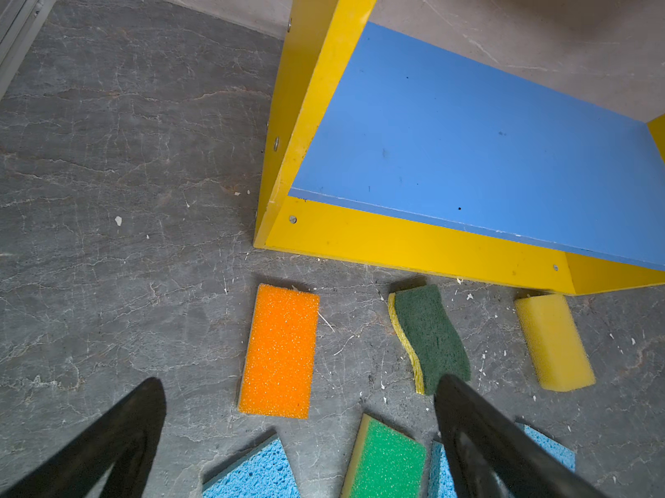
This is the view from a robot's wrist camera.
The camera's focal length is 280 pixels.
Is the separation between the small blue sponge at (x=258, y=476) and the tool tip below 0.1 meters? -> no
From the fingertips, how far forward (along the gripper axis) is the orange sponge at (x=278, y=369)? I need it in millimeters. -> 131 millimeters
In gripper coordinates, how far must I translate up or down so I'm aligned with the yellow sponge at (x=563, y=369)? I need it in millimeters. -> 217 millimeters down
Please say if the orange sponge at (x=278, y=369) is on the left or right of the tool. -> left
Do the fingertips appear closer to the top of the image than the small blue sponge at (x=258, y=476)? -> yes
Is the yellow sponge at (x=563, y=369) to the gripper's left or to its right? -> right
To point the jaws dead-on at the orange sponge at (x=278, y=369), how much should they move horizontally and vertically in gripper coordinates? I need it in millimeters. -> 23 millimeters left, then 146 millimeters down
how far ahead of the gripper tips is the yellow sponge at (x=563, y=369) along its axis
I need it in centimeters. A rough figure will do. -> 19 centimeters
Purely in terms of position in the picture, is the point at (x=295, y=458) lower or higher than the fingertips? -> lower
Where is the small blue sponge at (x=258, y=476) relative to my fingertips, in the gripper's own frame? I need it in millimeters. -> 38 millimeters left, then 207 millimeters down, then 72 millimeters forward
